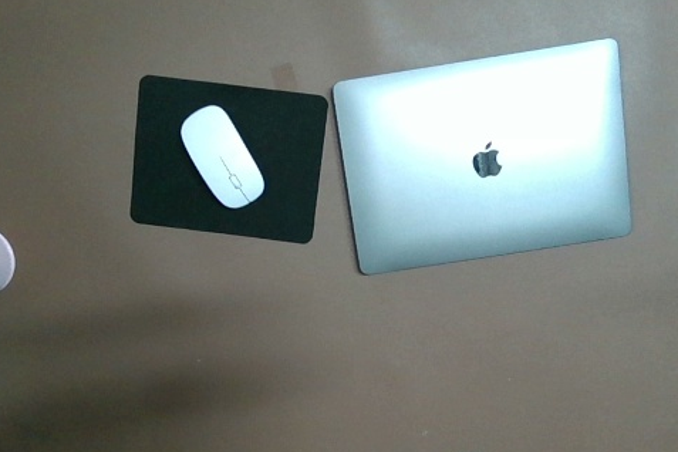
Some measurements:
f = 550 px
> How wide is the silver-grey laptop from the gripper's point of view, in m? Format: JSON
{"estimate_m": 0.210}
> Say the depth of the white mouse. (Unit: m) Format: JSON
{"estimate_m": 0.588}
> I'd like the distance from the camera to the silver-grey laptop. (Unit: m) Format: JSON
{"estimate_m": 0.596}
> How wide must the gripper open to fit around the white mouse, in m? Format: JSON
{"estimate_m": 0.056}
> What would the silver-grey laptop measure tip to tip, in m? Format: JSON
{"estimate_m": 0.303}
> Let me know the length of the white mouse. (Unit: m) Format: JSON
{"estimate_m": 0.114}
